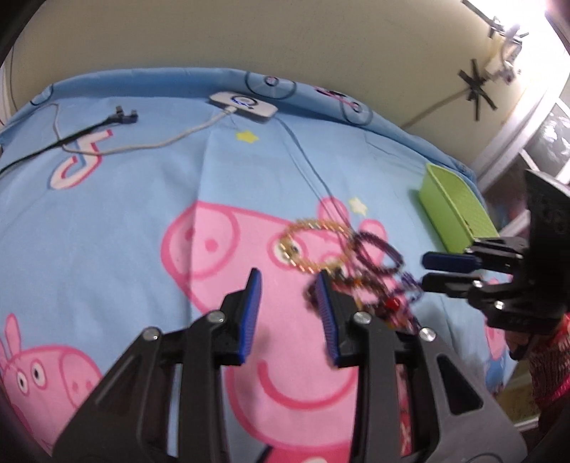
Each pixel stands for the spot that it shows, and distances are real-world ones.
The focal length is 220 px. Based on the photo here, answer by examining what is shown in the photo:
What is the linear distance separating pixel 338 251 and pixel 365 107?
0.293 metres

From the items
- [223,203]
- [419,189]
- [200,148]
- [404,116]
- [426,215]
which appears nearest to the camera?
[223,203]

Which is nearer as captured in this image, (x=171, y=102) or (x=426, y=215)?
(x=171, y=102)

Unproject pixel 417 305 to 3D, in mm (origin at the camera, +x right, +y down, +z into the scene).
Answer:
(132, 80, 187)

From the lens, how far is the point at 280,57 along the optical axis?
0.866ft

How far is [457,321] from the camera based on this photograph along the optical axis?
0.192 m

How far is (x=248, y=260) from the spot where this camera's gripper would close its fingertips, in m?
0.042

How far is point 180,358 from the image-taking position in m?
0.063

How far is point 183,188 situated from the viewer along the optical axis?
0.174m

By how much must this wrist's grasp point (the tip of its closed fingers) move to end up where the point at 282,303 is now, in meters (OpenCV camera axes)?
(-0.004, 0.020, 0.019)

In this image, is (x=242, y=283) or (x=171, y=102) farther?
(x=171, y=102)

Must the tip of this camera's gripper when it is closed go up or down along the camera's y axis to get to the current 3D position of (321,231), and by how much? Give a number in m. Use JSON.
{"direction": "up", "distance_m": 0.030}

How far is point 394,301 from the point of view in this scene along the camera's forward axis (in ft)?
0.536

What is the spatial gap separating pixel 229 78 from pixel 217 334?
1.074ft

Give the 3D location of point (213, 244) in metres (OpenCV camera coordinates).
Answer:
(-0.055, 0.013, 0.156)

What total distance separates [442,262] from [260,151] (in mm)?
218

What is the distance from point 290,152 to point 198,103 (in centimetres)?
15.0

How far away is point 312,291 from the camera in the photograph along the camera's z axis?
0.535 feet

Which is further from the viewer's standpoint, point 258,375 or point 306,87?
point 306,87

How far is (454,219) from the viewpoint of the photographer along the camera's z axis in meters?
0.235

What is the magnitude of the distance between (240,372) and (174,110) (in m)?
0.297

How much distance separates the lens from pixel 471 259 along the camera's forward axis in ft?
0.454

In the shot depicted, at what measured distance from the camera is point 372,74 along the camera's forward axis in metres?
0.299

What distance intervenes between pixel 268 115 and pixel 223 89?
87 mm

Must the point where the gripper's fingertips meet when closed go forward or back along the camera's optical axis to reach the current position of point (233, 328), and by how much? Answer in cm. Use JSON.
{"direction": "back", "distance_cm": 5.7}

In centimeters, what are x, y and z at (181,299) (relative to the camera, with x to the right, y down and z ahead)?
(-6.9, 4.8, 12.6)

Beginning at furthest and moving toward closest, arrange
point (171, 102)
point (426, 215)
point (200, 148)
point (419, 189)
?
point (419, 189) > point (426, 215) > point (171, 102) > point (200, 148)
